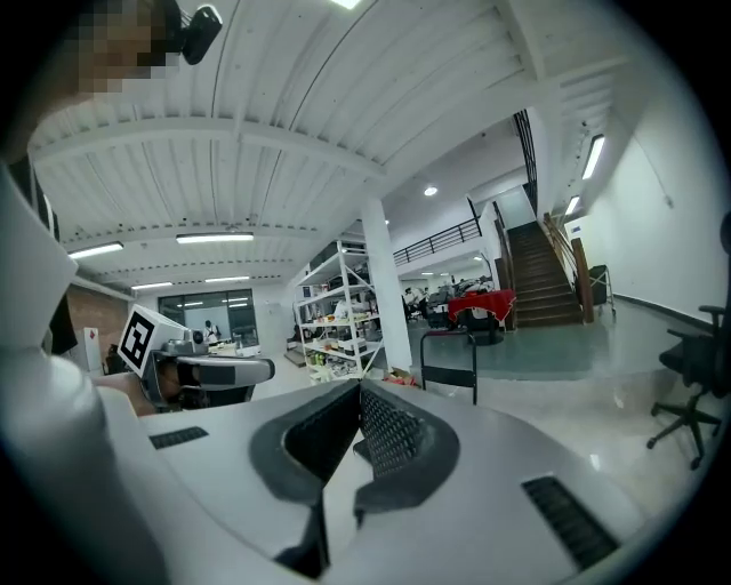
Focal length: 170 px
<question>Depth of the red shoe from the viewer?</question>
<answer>not in the image</answer>
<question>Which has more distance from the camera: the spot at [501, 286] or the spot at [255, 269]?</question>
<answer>the spot at [255, 269]</answer>
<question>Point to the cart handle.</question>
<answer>[447, 358]</answer>
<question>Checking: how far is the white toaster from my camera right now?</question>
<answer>not in this picture</answer>
